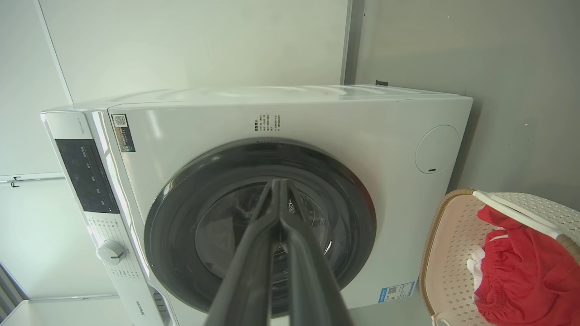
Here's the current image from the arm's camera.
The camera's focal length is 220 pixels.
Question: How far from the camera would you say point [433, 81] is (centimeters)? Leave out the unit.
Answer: 58.1

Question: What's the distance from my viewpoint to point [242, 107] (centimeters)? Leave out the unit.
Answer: 39.7

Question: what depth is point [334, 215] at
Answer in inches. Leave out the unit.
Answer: 19.7

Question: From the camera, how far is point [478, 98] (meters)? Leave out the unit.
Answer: 0.467

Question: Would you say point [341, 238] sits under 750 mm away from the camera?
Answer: Yes.

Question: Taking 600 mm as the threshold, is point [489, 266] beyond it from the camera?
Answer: No.

